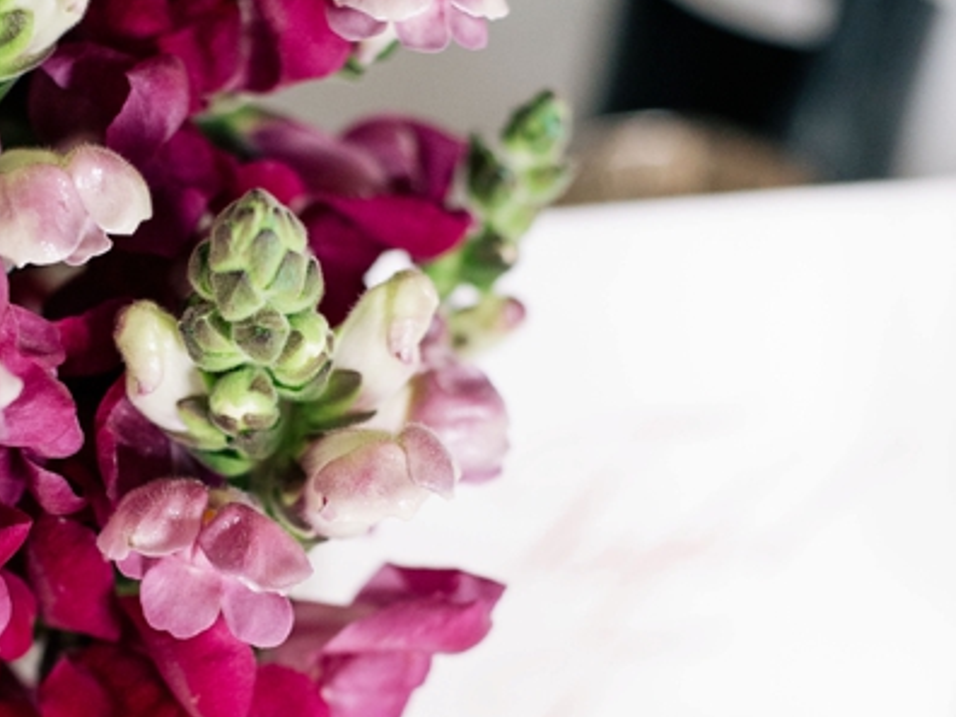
Do you know how wide the pink blush flower cluster at [206, 561] is in cm? Roughly is fine. Don't use digits.
Two centimetres.
distance from the magenta flower at [370, 653] to the pink blush flower cluster at [206, 561] in cm? Roughly is fine. Don't use digits.
Four centimetres.
